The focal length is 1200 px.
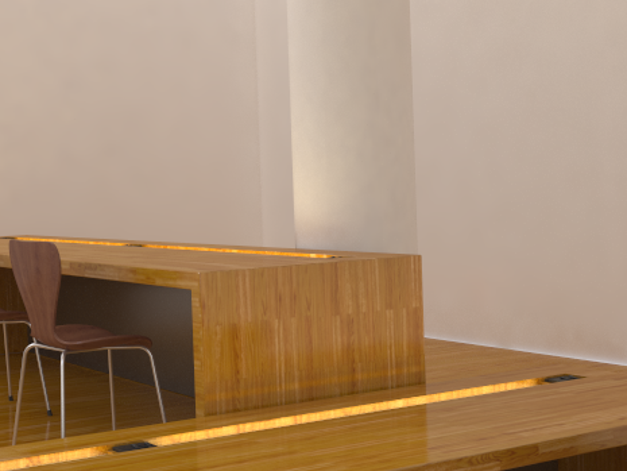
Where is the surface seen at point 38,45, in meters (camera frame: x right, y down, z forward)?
(-1.57, -1.08, 6.70)

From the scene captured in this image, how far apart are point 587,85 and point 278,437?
3.03 m

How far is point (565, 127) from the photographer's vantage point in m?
5.47

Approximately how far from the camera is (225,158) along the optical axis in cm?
743

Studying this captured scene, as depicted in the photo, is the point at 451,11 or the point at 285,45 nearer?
the point at 451,11

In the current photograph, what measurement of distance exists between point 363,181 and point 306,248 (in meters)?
0.31

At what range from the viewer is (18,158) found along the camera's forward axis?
664 centimetres

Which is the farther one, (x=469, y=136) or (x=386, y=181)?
(x=469, y=136)

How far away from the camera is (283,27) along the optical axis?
7.28m

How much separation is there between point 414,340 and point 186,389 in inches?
57.5

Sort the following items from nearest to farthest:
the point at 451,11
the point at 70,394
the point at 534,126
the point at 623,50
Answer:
the point at 70,394
the point at 623,50
the point at 534,126
the point at 451,11

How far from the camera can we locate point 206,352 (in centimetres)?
317

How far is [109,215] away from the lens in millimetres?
6979

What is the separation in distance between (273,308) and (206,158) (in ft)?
13.6

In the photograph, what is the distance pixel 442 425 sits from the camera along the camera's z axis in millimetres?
2969

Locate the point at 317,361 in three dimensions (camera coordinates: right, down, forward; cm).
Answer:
(1, 35, 338)

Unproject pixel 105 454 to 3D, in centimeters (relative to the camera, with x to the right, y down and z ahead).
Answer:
(-49, 52, 282)

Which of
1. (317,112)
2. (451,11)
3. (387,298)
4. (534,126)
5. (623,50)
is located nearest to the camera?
(387,298)

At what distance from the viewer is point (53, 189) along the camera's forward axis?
6.77 m

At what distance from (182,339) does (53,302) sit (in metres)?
1.34

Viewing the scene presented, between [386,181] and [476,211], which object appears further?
[476,211]

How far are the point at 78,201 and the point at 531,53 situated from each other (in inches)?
108

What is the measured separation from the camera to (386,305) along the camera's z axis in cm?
351
